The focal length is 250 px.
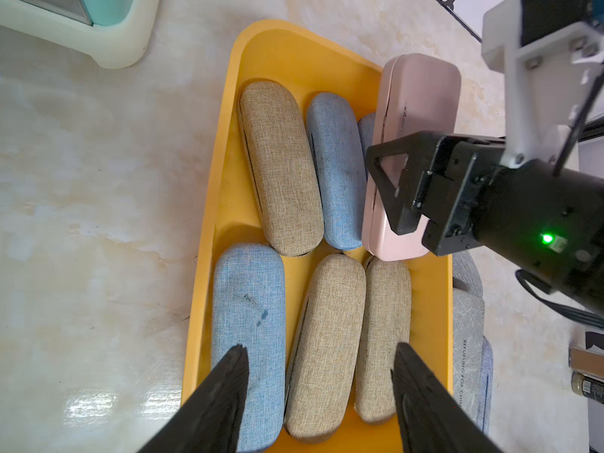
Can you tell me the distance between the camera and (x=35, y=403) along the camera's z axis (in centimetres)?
18.5

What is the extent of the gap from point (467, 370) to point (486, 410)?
60 millimetres

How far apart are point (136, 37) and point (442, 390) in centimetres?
27.2

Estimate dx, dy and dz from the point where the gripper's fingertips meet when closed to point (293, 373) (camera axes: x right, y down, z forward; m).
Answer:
(-0.012, 0.075, 0.135)

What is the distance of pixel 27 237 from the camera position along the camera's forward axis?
18.9 cm

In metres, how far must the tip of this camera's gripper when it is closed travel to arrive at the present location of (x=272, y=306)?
0.123

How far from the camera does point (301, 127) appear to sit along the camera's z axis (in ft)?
0.797

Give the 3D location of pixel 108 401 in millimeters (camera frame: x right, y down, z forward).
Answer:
(-143, 122, 200)

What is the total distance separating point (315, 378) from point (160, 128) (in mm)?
245

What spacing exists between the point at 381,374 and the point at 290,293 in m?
0.119

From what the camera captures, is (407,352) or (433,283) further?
(433,283)

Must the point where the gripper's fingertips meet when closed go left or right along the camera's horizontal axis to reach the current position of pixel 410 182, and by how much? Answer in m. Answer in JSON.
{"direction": "right", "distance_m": 0.065}

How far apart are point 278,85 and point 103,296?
0.221m

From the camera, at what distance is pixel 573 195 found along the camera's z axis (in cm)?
11.8

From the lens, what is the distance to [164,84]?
230mm

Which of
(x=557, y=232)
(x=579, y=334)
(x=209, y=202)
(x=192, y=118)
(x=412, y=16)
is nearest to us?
(x=557, y=232)

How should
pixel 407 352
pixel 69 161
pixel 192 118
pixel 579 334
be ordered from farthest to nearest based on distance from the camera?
1. pixel 579 334
2. pixel 192 118
3. pixel 69 161
4. pixel 407 352

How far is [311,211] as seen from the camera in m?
0.237

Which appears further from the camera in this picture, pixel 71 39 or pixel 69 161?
pixel 69 161

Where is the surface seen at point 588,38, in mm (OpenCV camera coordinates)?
(141, -86, 114)

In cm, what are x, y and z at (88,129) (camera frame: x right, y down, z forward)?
(-16.7, -7.2, 20.6)

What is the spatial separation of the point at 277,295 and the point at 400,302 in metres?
0.140

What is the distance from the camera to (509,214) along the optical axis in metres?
0.135

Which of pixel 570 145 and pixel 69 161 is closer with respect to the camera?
pixel 570 145

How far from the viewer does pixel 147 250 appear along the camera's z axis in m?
0.217

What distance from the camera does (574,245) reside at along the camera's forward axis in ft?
0.374

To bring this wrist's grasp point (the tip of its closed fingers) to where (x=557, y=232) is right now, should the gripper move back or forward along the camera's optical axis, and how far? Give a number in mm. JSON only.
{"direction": "forward", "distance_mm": 23}
